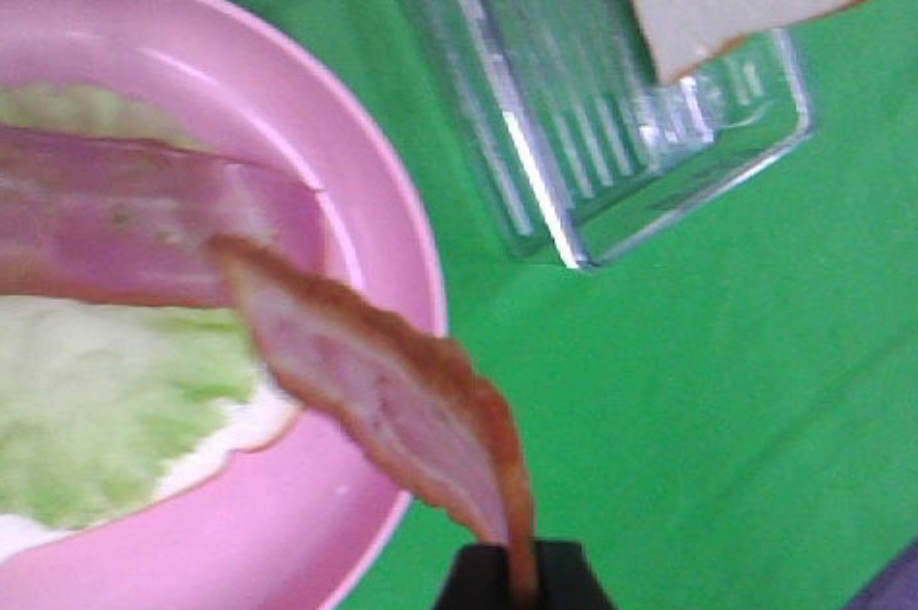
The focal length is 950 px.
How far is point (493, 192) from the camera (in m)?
0.36
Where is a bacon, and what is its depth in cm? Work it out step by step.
Location: (4, 209)
Endpoints: (105, 300), (112, 140)
Size in the image = sqrt((112 - 105)^2 + (300 - 140)^2) = 160 px
Real size ≈ 4.2 cm
Distance from the camera = focal length * real size / size in the image = 950 * 4.2 / 160 = 24.9 cm
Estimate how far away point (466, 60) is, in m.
0.35
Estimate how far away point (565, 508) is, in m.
0.38
